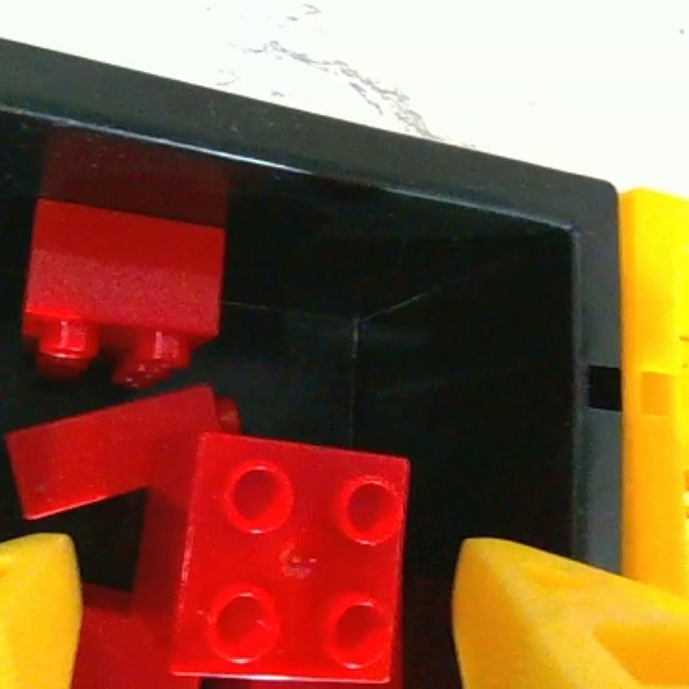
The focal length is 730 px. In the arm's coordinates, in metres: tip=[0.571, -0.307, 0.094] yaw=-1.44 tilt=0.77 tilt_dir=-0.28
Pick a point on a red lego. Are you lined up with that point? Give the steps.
Red lego: pixel (288, 550)
Going straight down, the gripper lands at: (265, 575)
Gap right in the picture ~ 0.003 m
Gap up in the picture ~ 0.004 m
Picture right, in the arm's axes = (cos(yaw), sin(yaw)) = (cos(-1.44), sin(-1.44)) = (0.130, -0.991)
Picture up, in the arm's axes = (-sin(yaw), cos(yaw)) = (0.991, 0.130)
Move = gap right * picture right + gap up * picture up = 0.003 * (0.130, -0.991) + 0.004 * (0.991, 0.130) = (0.004, -0.002) m
New position = tip + move = (0.571, -0.307) + (0.004, -0.002) = (0.575, -0.309) m
Length of the move = sqrt(0.004**2 + (-0.002)**2) = 0.004 m
Lined up (within 0.02 m)? 0.004 < 0.02, so yes
